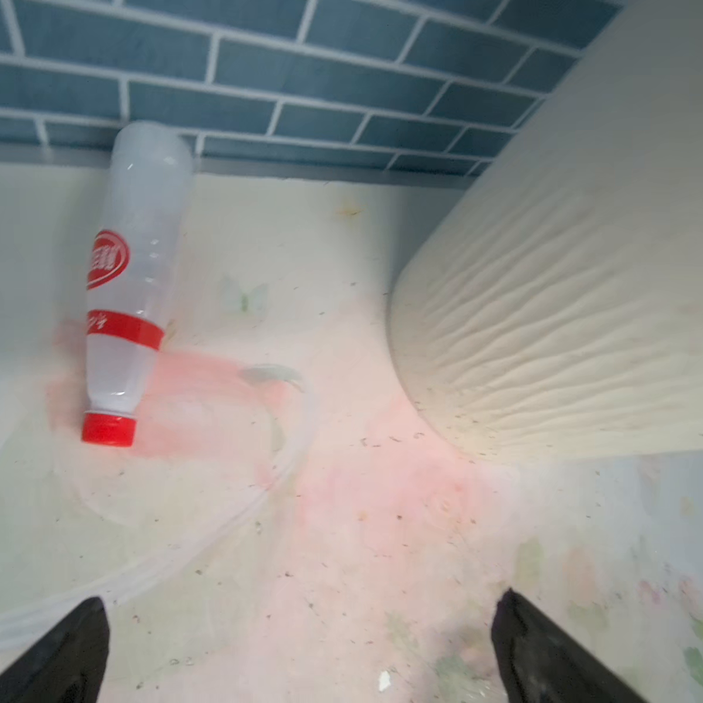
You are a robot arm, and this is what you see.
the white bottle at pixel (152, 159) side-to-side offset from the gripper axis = Left: 10 centimetres
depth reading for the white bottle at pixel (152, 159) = 27 centimetres
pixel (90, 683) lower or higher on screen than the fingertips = Lower
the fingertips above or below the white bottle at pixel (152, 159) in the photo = Below
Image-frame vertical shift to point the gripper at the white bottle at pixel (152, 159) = Up
